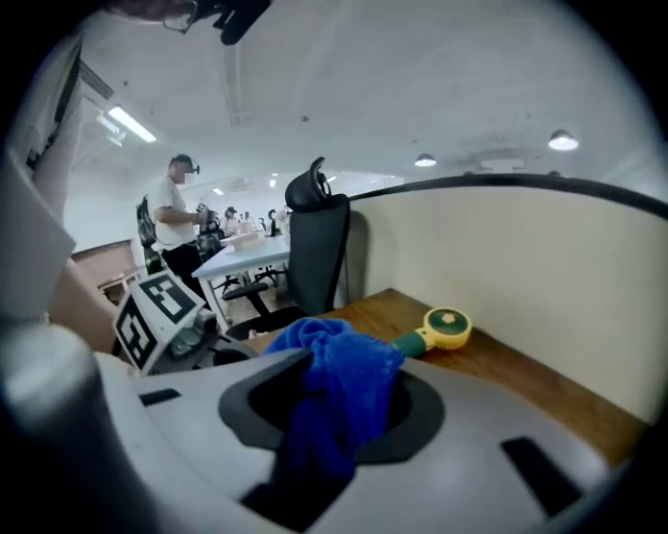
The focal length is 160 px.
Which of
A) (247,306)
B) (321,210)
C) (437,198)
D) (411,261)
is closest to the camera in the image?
(437,198)

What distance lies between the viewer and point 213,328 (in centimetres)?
14.7

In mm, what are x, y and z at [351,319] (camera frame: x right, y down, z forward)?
(33, 110, 328)

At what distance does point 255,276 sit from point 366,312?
9.154 feet

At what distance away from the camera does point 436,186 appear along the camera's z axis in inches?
10.06

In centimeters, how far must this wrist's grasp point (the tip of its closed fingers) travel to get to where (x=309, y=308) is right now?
55.2

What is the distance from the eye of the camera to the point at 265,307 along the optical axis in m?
0.860

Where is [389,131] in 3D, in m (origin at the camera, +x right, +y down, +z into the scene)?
(1.335, -3.398, 3.058)

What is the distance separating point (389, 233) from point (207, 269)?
106.2 centimetres

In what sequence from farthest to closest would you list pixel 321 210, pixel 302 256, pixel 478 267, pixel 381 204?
pixel 302 256, pixel 321 210, pixel 381 204, pixel 478 267

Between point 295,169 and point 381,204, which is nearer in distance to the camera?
point 381,204

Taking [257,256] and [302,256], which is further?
[257,256]

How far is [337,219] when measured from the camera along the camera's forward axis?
0.449 meters

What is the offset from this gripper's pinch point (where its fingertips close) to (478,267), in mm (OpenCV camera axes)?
(256, -55, 113)

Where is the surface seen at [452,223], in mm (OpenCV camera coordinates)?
(217, -84, 248)

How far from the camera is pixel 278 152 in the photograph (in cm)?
283.0

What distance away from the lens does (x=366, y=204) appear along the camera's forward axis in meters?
0.465

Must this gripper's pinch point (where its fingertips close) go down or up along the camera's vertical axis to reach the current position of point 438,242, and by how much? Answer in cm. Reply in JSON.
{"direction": "up", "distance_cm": 10.6}

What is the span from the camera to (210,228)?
86.46 inches

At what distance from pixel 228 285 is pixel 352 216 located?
270.0cm

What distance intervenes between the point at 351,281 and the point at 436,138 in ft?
16.417

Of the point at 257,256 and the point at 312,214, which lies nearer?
the point at 312,214

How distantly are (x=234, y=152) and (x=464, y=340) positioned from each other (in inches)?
164.26

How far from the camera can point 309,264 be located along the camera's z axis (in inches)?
24.38

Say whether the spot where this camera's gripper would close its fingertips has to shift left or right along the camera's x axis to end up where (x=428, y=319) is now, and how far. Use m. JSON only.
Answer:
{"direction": "right", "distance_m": 0.166}

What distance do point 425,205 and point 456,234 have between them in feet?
0.291

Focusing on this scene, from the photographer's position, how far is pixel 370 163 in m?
3.536
